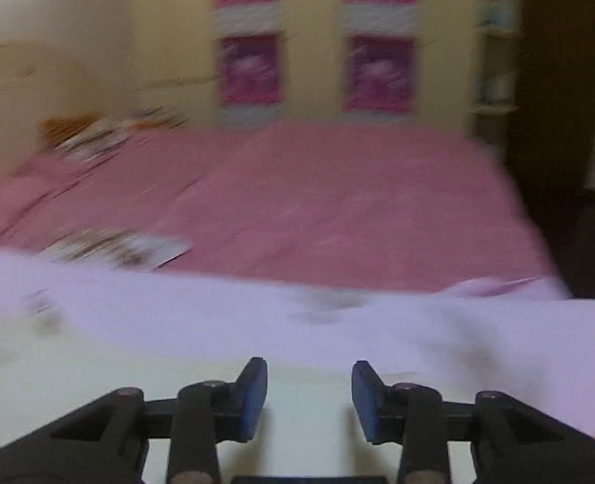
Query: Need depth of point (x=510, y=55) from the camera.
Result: About 212.4 centimetres
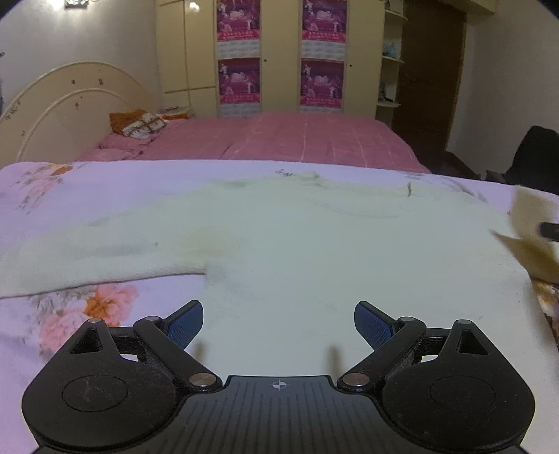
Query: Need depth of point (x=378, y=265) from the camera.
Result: About 24.4 centimetres
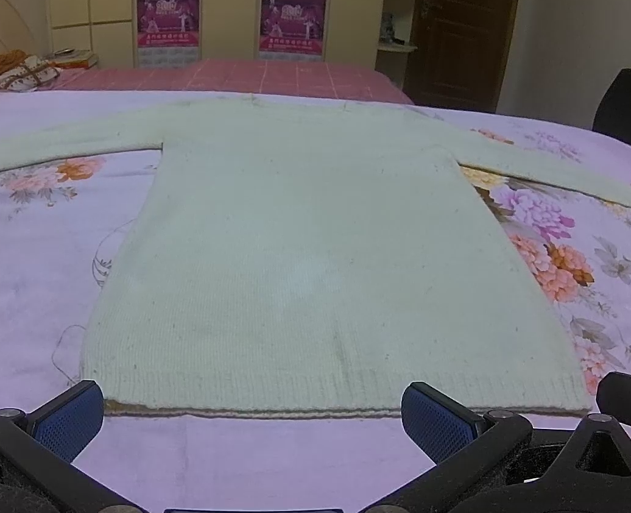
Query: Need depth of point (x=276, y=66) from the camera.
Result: About 206.5 centimetres
